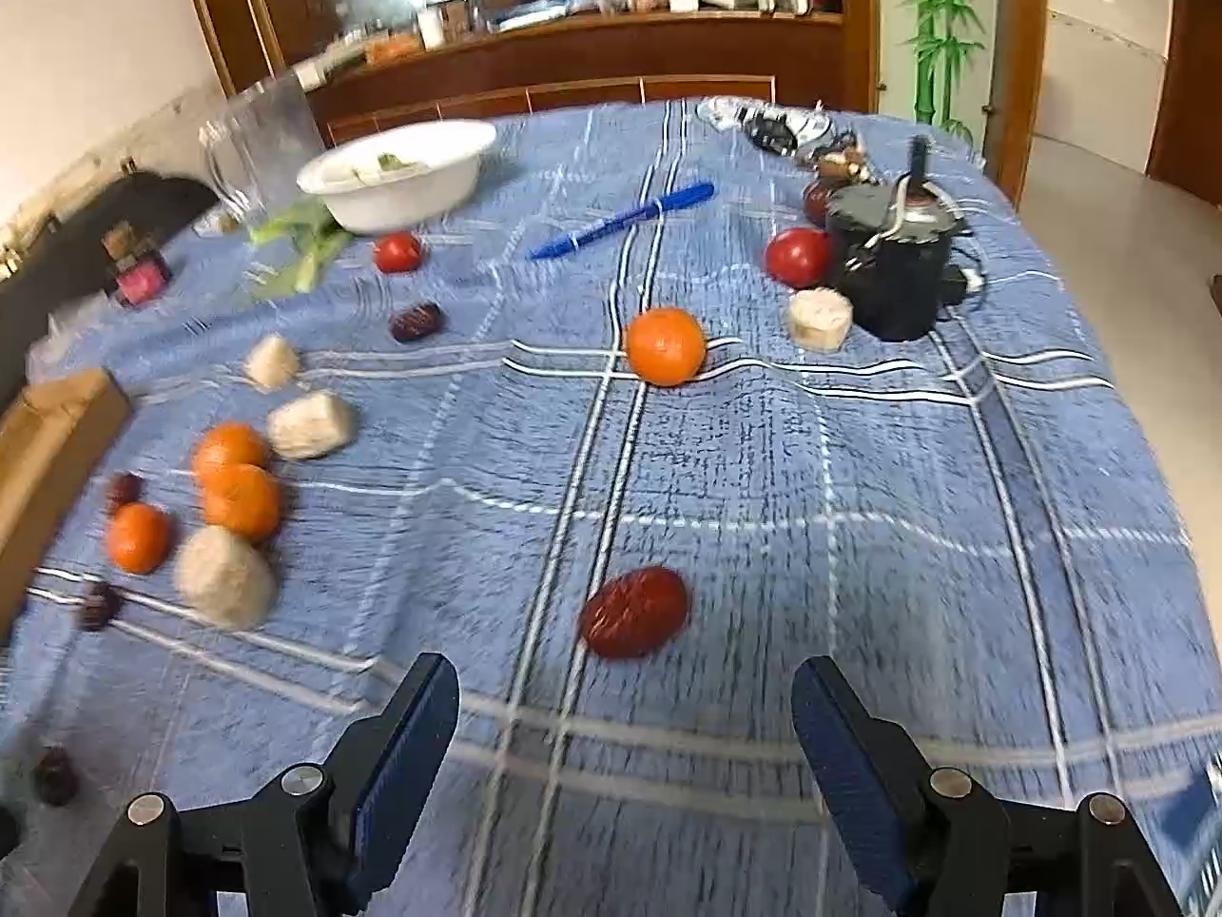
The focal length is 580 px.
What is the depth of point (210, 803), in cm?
14.0
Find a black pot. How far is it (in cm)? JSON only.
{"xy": [903, 262], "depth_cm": 19.9}
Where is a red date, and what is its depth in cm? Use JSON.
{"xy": [634, 611], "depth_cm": 15.3}
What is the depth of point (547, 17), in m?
0.703
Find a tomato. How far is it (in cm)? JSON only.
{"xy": [799, 257], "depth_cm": 24.6}
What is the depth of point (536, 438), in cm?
22.1
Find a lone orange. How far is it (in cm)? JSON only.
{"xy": [666, 344], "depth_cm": 21.4}
